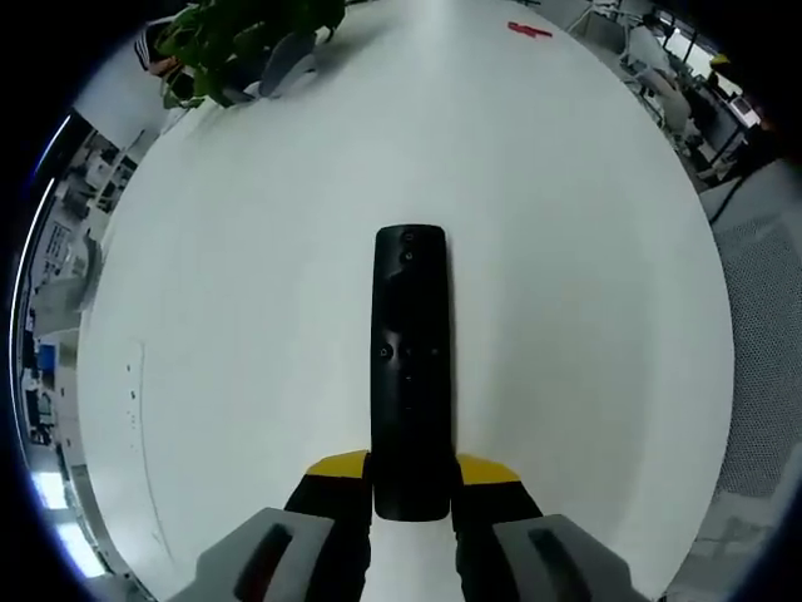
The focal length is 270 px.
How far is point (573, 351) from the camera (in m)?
0.126
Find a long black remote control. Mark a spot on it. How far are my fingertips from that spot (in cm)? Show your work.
Where the fingertips would meet: at (408, 422), depth ≈ 12.4 cm
Long black remote control: at (414, 463), depth ≈ 10.3 cm
Forward = object depth − fingertip depth = 10.3 − 12.4 = -2.1 cm
Right of the fingertips ≈ 0.3 cm
Down from the fingertips ≈ 1.1 cm
Straight-line distance = √(forward² + right² + down²) = √((-2.1)² + 0.3² + 1.1²) = 2.4 cm
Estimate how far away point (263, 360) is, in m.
0.146
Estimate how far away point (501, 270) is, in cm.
14.0
